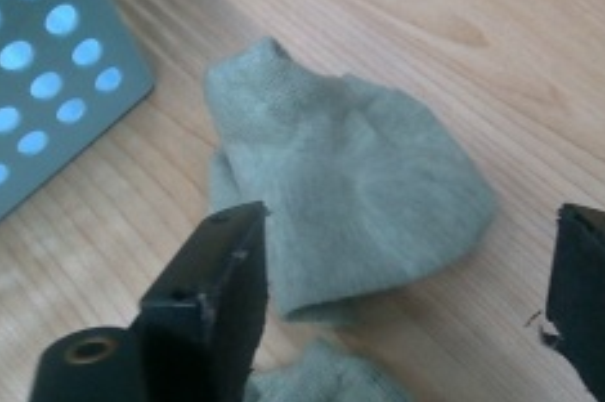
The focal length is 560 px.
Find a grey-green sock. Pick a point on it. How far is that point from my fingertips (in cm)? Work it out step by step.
Where the fingertips would meet: at (398, 253), depth ≈ 11.2 cm
Grey-green sock: at (338, 150), depth ≈ 18.4 cm
Forward = object depth - fingertip depth = 18.4 - 11.2 = 7.2 cm
Right of the fingertips ≈ -1.4 cm
Down from the fingertips ≈ -3.0 cm
Distance = sqrt(forward^2 + right^2 + down^2) = sqrt(7.2^2 + (-1.4)^2 + (-3.0)^2) = 7.9 cm
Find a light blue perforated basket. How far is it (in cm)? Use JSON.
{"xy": [16, 24], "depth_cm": 13.8}
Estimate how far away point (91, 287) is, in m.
0.180
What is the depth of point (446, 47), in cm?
20.7
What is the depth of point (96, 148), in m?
0.195
